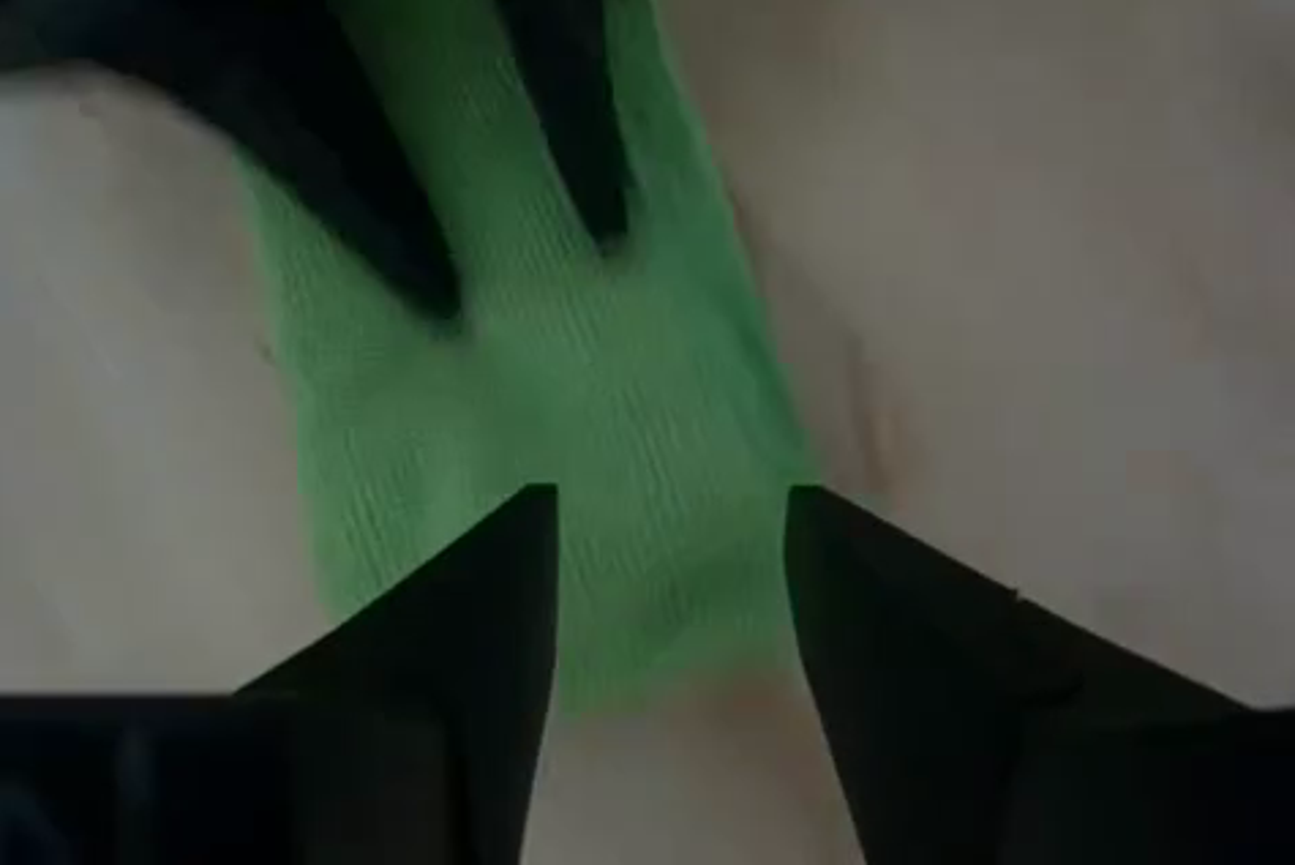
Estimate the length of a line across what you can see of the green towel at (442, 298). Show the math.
Real size: about 9.6 cm
Edges: (277, 328), (739, 246)
Size in pixels = sqrt((739 - 277)^2 + (328 - 246)^2) = 469 px
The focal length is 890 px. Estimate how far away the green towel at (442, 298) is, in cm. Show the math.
Distance from the camera = focal length * real size / size in pixels = 890 * 9.6 / 469 = 18.2 cm
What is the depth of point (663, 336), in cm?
16.5
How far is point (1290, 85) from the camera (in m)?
0.149
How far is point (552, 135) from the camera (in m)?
0.151
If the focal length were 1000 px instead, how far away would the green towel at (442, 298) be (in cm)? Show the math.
Distance from the camera = focal length * real size / size in pixels = 1000 * 9.6 / 469 = 20.5 cm
